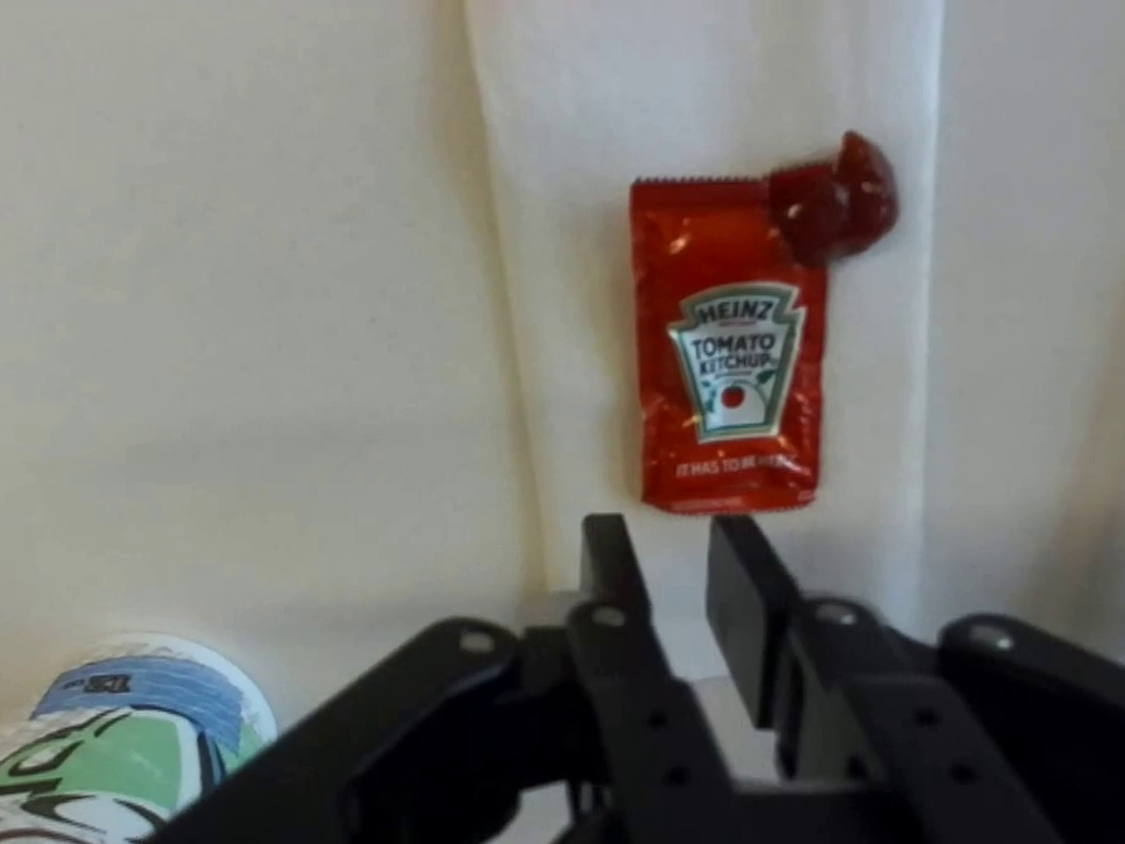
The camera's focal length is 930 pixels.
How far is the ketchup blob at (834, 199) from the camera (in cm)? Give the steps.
Physical size ≈ 1.9 cm
Opposite edges: (815, 161), (862, 252)
Apparent size = √((862 - 815)² + (252 - 161)²) = 102 px
Depth = focal length × physical size / apparent size = 930 × 1.9 / 102 = 17.3 cm
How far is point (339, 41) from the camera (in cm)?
17.0
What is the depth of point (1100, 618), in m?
0.208
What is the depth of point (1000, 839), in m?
0.077
